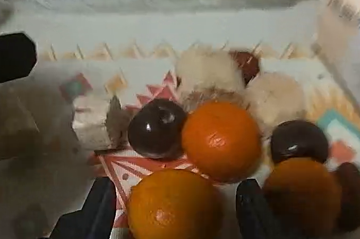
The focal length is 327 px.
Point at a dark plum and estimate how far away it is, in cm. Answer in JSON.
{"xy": [157, 127], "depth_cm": 14.6}
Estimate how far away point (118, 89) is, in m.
0.191
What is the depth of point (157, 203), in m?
0.112
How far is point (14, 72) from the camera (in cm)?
11.7
